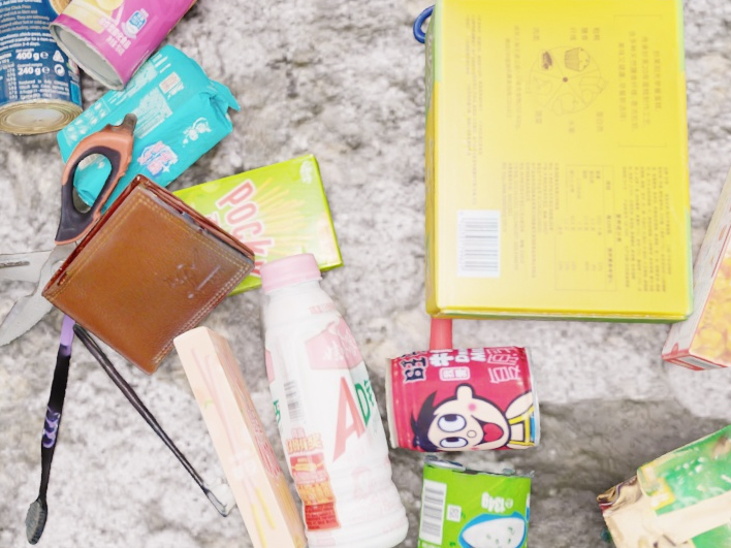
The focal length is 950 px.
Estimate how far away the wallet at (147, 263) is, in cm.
64.3
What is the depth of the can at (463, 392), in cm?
62.1
